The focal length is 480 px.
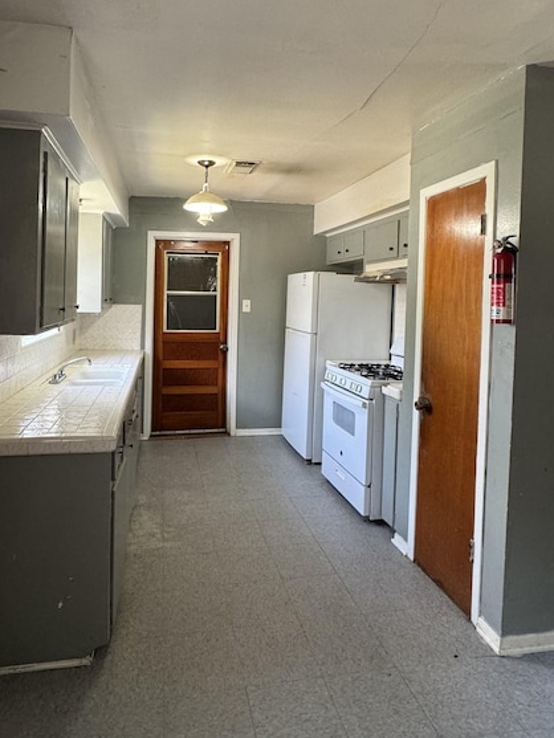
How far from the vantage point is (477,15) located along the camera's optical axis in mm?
1507

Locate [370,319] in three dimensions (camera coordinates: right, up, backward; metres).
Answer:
(0.80, 0.46, -4.33)

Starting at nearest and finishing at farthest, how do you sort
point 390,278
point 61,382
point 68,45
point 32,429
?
point 68,45, point 32,429, point 61,382, point 390,278

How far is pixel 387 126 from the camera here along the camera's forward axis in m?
2.60

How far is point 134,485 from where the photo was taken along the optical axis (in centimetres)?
326

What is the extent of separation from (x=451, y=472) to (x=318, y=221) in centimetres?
312

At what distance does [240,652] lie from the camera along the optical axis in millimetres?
2198

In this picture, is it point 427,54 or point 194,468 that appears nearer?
point 427,54

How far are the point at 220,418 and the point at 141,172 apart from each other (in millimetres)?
2644

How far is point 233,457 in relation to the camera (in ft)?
14.7

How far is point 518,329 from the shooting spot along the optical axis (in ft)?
6.93

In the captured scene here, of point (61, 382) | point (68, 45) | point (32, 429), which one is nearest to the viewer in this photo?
point (68, 45)

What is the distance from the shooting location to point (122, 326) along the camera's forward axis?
4717 mm

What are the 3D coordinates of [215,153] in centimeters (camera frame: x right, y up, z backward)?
(-43, 149, -312)

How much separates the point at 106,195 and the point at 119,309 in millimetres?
1801

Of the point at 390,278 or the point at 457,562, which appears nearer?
the point at 457,562

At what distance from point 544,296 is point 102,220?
10.1 feet

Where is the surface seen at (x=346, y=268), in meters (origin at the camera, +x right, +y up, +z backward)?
(0.71, 1.08, -5.04)

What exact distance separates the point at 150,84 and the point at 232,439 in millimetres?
3603

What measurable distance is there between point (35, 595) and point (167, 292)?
3363 millimetres

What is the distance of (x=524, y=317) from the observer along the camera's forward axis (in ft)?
6.93

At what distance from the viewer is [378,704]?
6.56 ft

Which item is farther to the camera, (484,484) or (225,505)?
(225,505)
